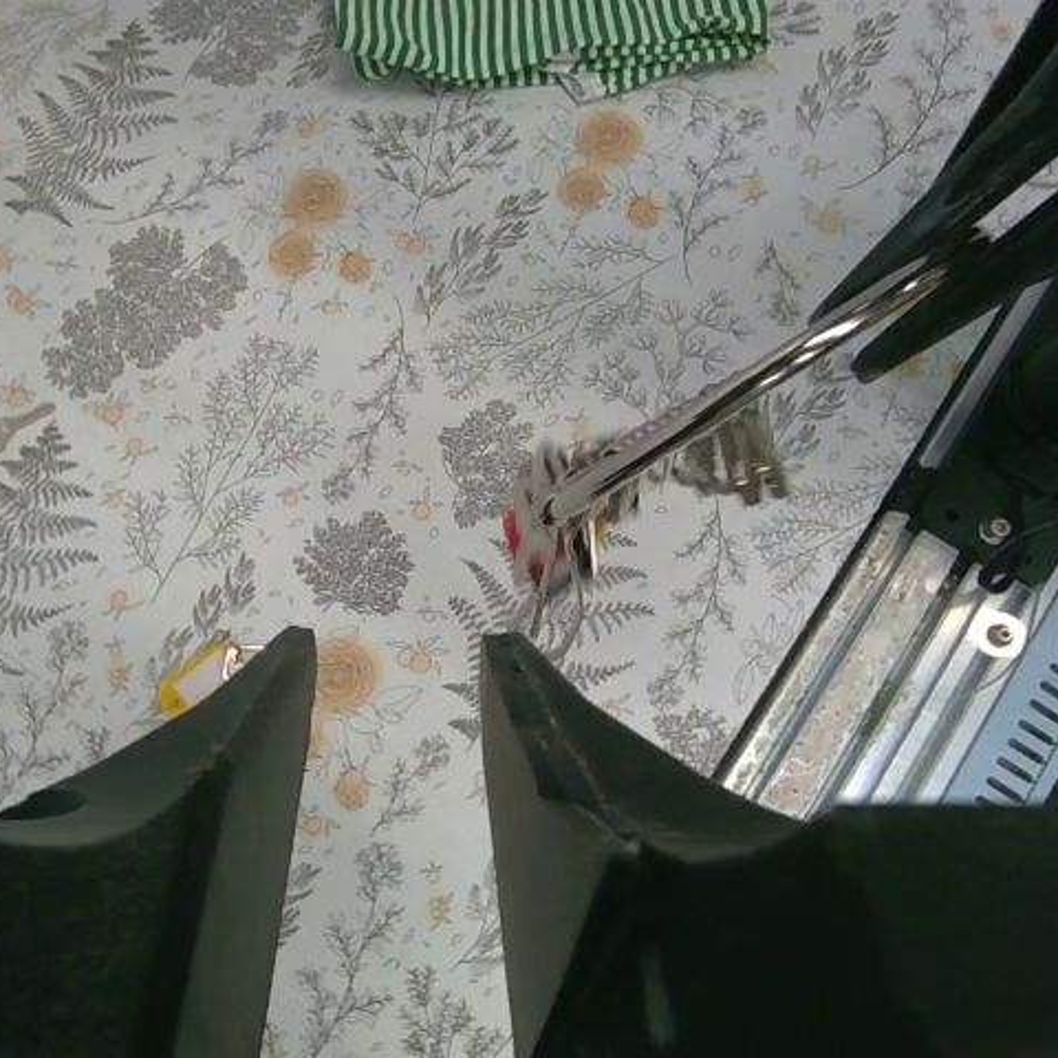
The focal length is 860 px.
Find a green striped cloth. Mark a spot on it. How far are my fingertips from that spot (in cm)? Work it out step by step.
Where the fingertips would meet: pixel (391, 648), depth ≈ 14.9 cm
Green striped cloth: pixel (607, 45), depth ≈ 50.7 cm
Forward = object depth - fingertip depth = 50.7 - 14.9 = 35.8 cm
Right of the fingertips ≈ 12.0 cm
Down from the fingertips ≈ -31.5 cm
Total distance = sqrt(forward^2 + right^2 + down^2) = sqrt(35.8^2 + 12.0^2 + (-31.5)^2) = 49.2 cm
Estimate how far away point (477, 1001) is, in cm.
40.3
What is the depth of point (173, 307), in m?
0.506
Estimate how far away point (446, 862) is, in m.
0.419
